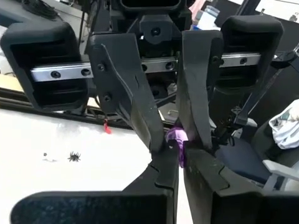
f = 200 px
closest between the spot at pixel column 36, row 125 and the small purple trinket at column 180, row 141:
the small purple trinket at column 180, row 141
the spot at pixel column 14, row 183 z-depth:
39.1 cm
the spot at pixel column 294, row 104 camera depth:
134.4 cm
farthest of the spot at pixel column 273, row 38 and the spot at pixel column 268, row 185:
the spot at pixel column 268, row 185
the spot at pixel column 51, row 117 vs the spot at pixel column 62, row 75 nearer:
the spot at pixel column 62, row 75
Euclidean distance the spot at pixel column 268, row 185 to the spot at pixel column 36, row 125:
134.5 cm
